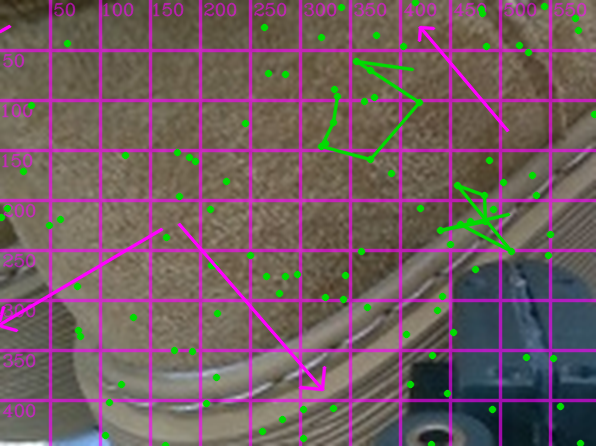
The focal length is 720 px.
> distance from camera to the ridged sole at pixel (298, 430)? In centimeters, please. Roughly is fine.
The z-distance from the camera to the ridged sole at pixel (298, 430) is 11 centimeters.
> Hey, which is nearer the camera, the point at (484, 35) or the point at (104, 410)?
The point at (484, 35) and the point at (104, 410) differ in depth, and the closer of them is the point at (484, 35).
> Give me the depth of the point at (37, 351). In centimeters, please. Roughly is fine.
From the viewpoint of this photo, the point at (37, 351) is 17 centimeters away.
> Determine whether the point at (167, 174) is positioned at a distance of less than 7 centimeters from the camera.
No.
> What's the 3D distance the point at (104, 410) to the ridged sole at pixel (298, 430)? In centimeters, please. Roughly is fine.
The Euclidean distance from the point at (104, 410) to the ridged sole at pixel (298, 430) measures 3 centimeters.
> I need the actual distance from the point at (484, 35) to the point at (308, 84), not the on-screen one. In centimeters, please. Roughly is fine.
Between the point at (484, 35) and the point at (308, 84), the distance is 3 centimeters.
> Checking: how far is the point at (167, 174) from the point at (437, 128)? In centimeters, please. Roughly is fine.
The straight-line distance between the point at (167, 174) and the point at (437, 128) is 4 centimeters.
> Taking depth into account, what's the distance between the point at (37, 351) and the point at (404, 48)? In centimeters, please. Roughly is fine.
Measured point to point, the point at (37, 351) and the point at (404, 48) are 12 centimeters apart.
